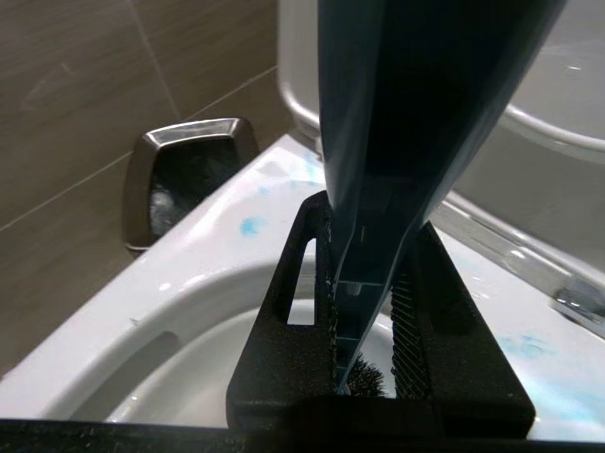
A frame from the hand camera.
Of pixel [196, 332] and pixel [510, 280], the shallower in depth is pixel [510, 280].
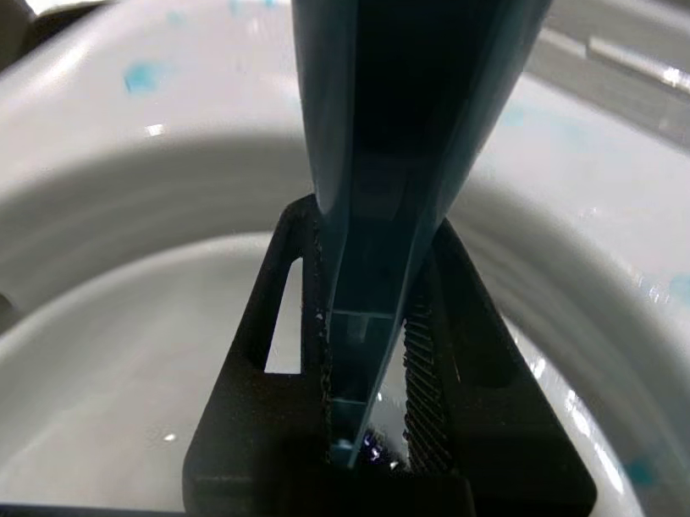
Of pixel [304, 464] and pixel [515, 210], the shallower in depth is pixel [304, 464].
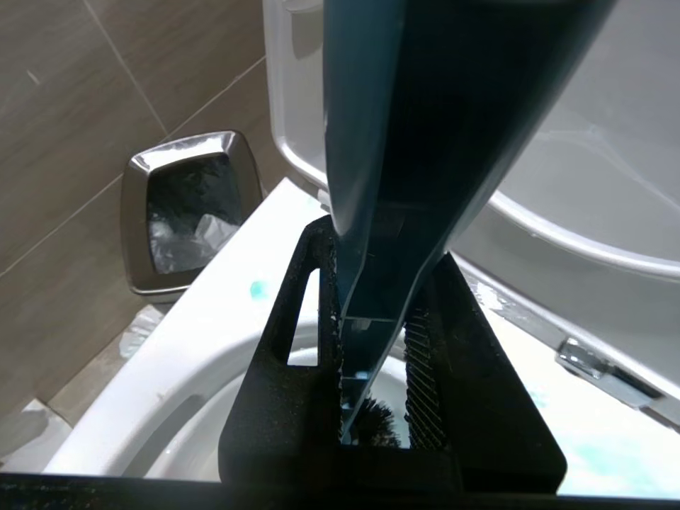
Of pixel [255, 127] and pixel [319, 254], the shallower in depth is pixel [319, 254].
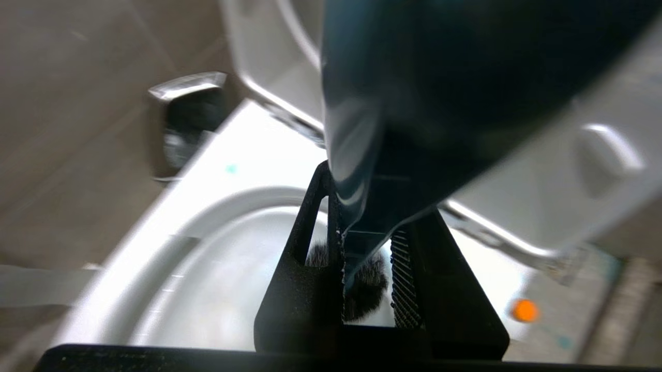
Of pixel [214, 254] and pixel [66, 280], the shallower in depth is pixel [214, 254].
